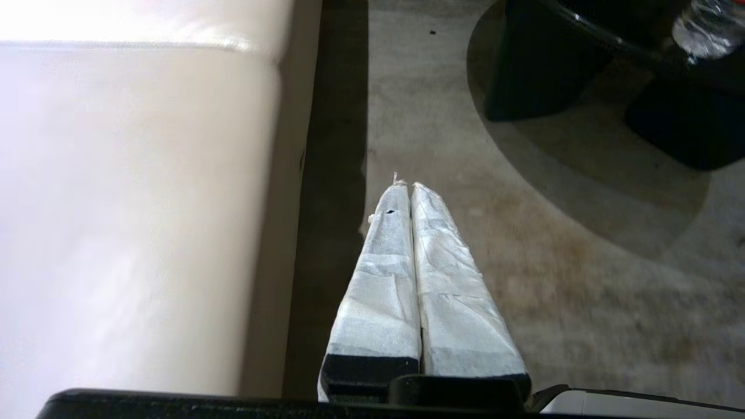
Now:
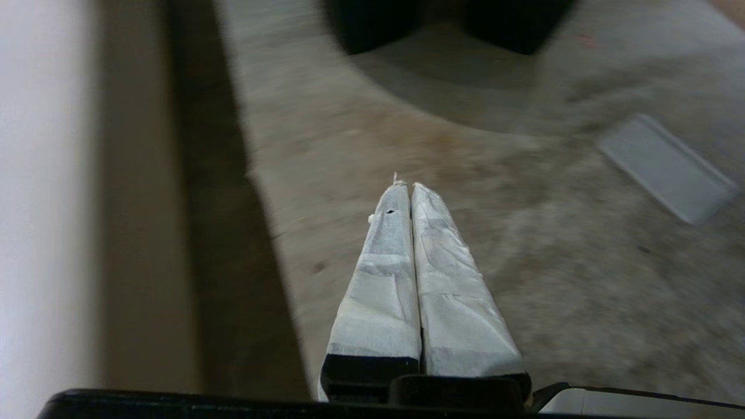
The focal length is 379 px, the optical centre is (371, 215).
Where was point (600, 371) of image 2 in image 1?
out of view
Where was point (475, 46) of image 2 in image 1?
[633, 144]
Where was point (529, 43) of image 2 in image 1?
[705, 157]
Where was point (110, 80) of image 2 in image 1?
[280, 164]
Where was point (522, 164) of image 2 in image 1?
[664, 306]
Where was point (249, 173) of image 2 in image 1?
[362, 228]
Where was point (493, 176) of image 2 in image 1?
[625, 310]
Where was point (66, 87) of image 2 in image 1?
[243, 186]
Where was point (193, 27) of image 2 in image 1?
[338, 53]
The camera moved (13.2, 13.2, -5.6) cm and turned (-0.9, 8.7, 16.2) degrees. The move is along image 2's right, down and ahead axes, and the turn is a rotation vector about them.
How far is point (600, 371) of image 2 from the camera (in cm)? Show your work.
In image 1: out of view, so can't triangulate
Estimated depth ≈ 66.7 cm
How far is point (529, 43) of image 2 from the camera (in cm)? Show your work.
In image 1: (705, 157)
Lens distortion: small
Without the rotation = (705, 157) rotated by (0.9, -8.7, -16.2) degrees = (590, 83)
Parallax in x = 590 - 529 = 61 px
Pixels from centre = 590 - 371 = 219 px
Depth = (focal length × move right - pixels from centre × move ahead) / parallax = (379 × 13.2 - 219 × (-5.6)) / 61 = (5002.8 - (-1226.4)) / 61 = 6229.2 / 61 = 102.1 cm
